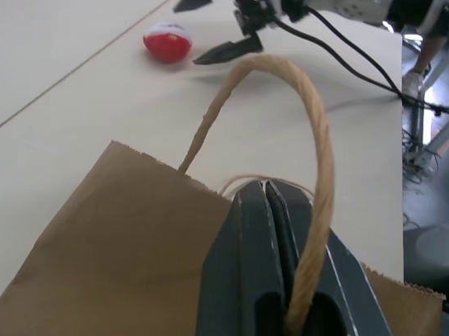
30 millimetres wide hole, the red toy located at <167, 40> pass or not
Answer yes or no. no
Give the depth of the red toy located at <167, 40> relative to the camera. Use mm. ~404 millimetres
